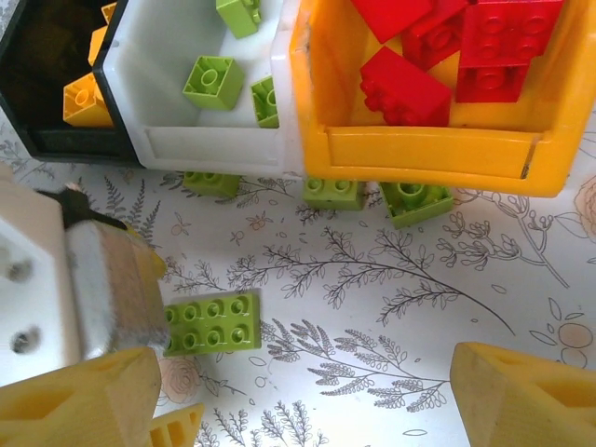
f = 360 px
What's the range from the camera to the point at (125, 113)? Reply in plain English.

Its depth is about 22.3 centimeters.

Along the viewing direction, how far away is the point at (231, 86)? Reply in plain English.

Roughly 25.5 centimeters from the viewpoint.

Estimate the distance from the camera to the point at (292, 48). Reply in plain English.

The depth is 16.4 centimeters.

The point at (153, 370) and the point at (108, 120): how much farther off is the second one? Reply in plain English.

Just about 18.4 centimeters.

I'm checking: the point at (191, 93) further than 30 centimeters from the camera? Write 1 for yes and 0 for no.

0

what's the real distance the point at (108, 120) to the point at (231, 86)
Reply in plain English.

Approximately 10.1 centimeters.

